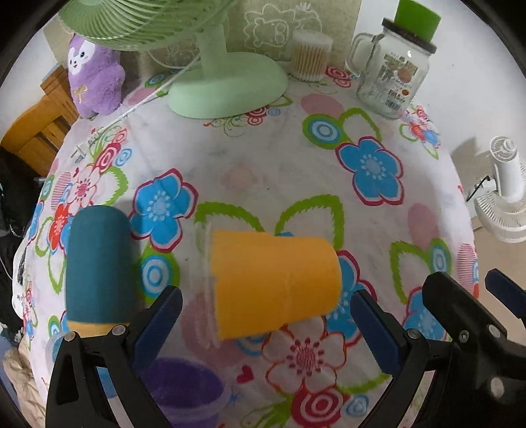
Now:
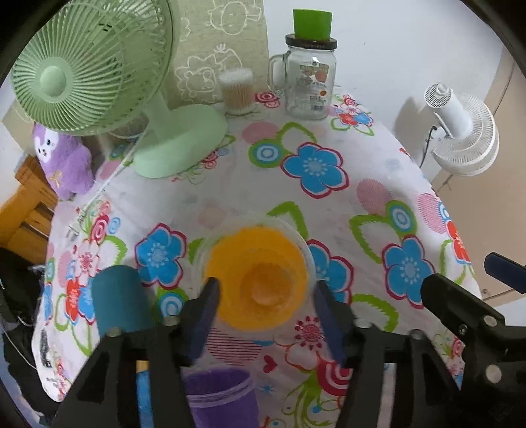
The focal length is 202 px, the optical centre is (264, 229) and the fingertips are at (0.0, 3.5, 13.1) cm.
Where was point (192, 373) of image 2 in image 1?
[162, 357]
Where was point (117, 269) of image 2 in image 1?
[106, 211]
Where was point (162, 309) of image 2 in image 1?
[144, 271]
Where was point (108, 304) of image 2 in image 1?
[85, 248]
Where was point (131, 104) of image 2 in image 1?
[182, 23]
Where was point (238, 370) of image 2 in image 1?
[212, 373]
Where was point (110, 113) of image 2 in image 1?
[152, 25]
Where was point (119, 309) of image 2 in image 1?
[93, 260]
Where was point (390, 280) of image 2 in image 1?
[406, 326]
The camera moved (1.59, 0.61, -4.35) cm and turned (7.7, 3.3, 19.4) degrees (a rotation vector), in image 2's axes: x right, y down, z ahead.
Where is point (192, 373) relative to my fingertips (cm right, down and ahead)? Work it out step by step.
Same point in image 1: (162, 357)
Lens distortion: too large to triangulate
Depth ~ 14.2 cm
Right of the camera ~ -6.6 cm
Down from the camera ~ 13.2 cm
From the fingertips = (right, down, depth) - fingertips = (-6.6, 13.2, 14.2) - (0.0, 3.5, 13.1) = (-6.6, 9.7, 1.1) cm
Is that point where the fingertips would close? no
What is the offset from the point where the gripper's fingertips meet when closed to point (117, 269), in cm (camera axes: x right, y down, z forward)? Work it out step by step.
Same point in image 1: (106, 211)
Lens distortion: noticeable, but triangulation still works here
Corrected for the turn = (106, 211) rotated by (-7.7, -3.3, -19.4) degrees = (92, 296)
Shift in y = 296 - 269 = 27 px
Pixels from centre = 296 - 229 = 67 px
Depth = (focal length * move down - pixels from centre * move ahead) / shift = (202 * 0.61 - 67 * (-4.35)) / 27 = (123.22 - (-291.45)) / 27 = 414.67 / 27 = 15.4 cm
Right of the camera ~ -14.2 cm
Down from the camera ~ 3.8 cm
From the fingertips = (right, down, depth) - fingertips = (-14.2, 3.8, 15.4) - (0.0, 3.5, 13.1) = (-14.2, 0.3, 2.3) cm
Is that point where the fingertips would close? no
